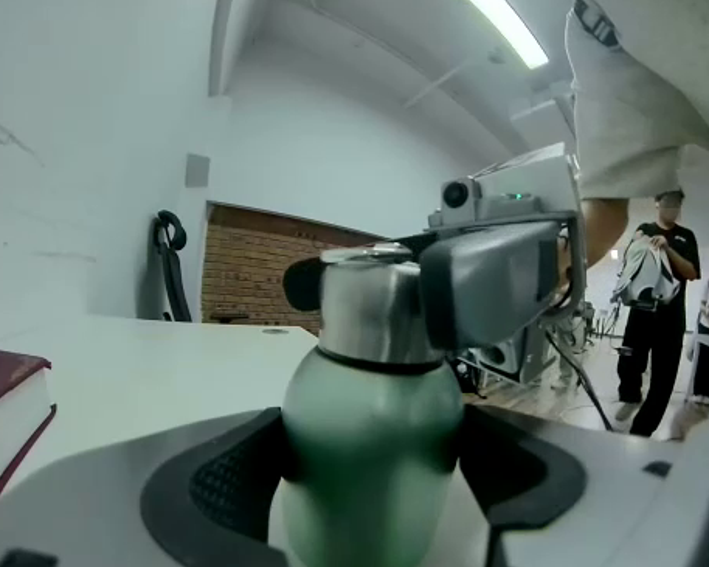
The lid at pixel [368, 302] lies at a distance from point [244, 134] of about 214.0 cm.
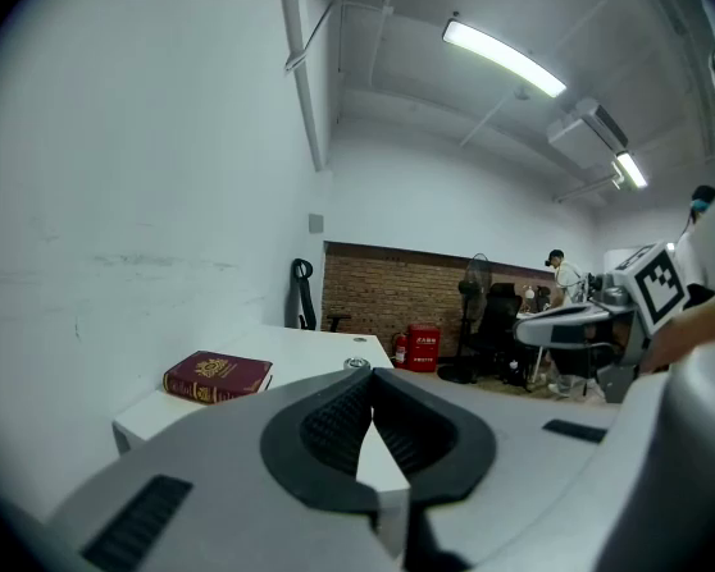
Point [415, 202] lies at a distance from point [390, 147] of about 81.8 cm.
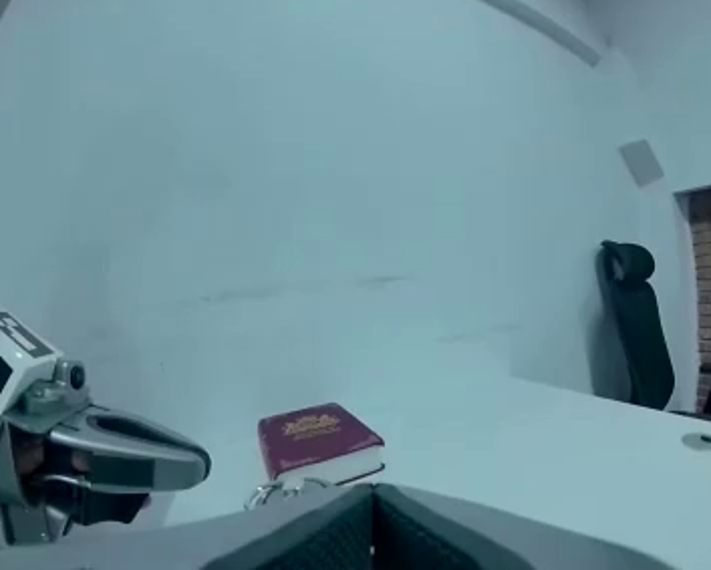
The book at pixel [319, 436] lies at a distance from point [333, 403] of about 15.4 cm.
